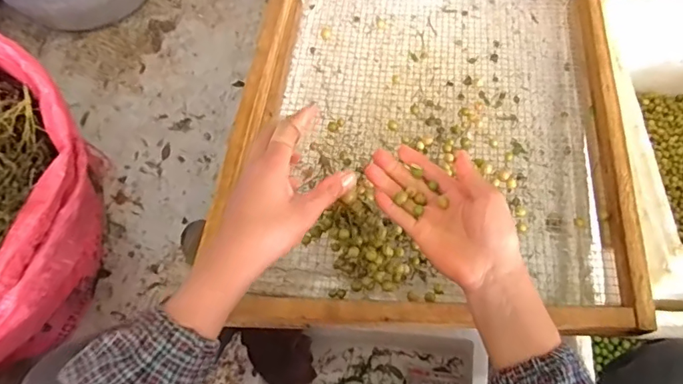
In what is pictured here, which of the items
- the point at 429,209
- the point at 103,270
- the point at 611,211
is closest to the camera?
the point at 429,209

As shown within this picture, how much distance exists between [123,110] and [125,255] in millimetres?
378

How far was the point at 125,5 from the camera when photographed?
1.31 metres

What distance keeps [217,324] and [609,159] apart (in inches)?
18.25

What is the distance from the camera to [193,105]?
118.4cm

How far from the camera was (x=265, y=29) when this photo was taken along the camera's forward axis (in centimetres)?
65.6

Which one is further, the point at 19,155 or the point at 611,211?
the point at 19,155

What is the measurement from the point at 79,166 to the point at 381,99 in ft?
1.25

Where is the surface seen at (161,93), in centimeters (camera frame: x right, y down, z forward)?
(-42.6, -24.4, 121.6)

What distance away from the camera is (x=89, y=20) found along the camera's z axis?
4.230 ft

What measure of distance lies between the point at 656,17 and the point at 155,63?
46.43 inches

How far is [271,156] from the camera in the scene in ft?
1.33

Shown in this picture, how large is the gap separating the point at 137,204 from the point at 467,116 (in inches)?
30.35

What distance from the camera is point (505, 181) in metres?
0.55

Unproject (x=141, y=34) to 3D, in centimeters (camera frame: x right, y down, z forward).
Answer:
(-51.4, -41.9, 131.4)

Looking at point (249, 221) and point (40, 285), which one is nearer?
point (249, 221)

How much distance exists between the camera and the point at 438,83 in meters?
0.69

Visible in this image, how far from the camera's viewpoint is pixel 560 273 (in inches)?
20.87

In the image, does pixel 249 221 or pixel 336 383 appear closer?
pixel 249 221

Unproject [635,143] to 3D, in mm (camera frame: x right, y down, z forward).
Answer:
(429, -71, 626)

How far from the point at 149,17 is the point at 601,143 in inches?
47.91

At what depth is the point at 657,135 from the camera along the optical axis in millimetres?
896

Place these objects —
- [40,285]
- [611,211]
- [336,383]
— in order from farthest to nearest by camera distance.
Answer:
[336,383] > [40,285] > [611,211]
